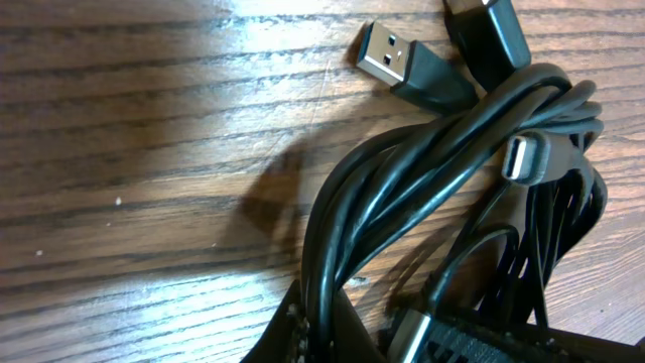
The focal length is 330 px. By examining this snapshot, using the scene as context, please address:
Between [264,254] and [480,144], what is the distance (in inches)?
2.67

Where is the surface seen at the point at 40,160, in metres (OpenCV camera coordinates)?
(-0.058, -0.004, 0.067)

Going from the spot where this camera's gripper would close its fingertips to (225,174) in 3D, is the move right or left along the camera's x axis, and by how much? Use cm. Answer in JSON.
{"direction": "left", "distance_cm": 2.4}

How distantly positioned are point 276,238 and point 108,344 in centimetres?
5.3

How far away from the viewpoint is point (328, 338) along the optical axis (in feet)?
0.24

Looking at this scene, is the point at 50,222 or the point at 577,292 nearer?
the point at 50,222

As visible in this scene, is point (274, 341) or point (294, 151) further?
point (294, 151)

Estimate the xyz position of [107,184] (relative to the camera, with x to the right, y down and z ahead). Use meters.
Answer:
(-0.049, 0.000, 0.074)

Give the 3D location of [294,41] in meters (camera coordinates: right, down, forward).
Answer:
(-0.007, -0.034, 0.080)

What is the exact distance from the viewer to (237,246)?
0.308 feet

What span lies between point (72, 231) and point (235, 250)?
3.9cm

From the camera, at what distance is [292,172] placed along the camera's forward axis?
9.3 centimetres

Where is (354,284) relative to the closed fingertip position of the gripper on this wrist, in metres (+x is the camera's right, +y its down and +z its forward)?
(0.012, 0.004, 0.025)

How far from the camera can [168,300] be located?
0.09 meters

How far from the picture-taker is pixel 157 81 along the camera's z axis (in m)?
0.07

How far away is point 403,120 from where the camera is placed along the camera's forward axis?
0.339 feet

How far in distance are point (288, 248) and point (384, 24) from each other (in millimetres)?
70

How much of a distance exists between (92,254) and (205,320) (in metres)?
0.04

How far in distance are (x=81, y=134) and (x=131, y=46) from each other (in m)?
0.02

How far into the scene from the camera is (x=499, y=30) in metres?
0.09

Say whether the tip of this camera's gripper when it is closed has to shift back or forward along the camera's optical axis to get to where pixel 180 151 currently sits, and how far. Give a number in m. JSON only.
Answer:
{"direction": "back", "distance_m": 0.017}

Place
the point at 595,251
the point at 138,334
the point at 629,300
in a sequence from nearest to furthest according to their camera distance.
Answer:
1. the point at 138,334
2. the point at 595,251
3. the point at 629,300

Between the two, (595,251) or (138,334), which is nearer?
(138,334)

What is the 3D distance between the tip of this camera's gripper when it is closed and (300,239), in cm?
1.8

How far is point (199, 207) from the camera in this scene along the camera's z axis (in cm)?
8.5

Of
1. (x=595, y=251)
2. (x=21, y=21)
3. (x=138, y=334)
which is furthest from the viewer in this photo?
(x=595, y=251)

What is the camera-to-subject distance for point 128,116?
2.78 inches
